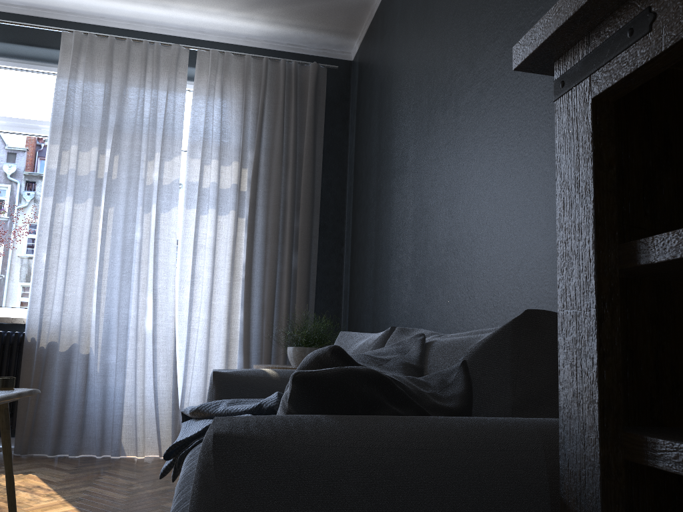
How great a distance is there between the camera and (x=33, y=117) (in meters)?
4.27

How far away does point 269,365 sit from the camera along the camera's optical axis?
130 inches

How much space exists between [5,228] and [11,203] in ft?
0.59

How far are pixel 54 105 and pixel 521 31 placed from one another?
3.24 metres

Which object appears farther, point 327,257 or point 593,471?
point 327,257

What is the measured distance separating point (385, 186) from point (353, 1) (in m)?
1.40

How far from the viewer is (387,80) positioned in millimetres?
3502

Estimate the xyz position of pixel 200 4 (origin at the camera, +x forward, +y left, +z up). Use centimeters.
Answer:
(402, 96, 177)

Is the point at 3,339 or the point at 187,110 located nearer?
the point at 3,339

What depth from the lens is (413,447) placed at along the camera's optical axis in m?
0.84

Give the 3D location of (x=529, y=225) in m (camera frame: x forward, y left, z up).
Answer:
(1.76, -0.56, 0.12)

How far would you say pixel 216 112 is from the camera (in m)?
4.15

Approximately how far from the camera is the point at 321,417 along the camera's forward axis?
88 cm

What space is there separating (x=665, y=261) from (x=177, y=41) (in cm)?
431

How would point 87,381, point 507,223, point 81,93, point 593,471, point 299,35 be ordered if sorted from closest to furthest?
point 593,471
point 507,223
point 87,381
point 81,93
point 299,35

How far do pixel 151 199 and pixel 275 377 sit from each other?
1.74m

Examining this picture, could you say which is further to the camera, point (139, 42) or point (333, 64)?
point (333, 64)

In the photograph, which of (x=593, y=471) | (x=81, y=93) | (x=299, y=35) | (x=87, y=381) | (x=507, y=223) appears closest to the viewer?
(x=593, y=471)

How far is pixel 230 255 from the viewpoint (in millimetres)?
4038

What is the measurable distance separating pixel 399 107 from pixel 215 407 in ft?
6.09

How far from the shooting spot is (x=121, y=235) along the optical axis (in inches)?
154

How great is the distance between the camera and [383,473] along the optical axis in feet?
2.61

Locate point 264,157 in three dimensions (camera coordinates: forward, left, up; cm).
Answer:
(417, 54, 77)
